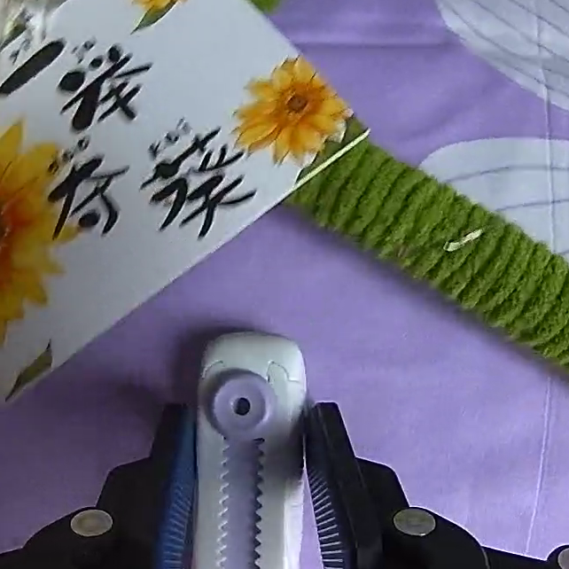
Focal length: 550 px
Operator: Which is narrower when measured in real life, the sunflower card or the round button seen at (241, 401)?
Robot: round button
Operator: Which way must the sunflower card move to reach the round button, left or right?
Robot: right
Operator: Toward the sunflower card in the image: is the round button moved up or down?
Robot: up
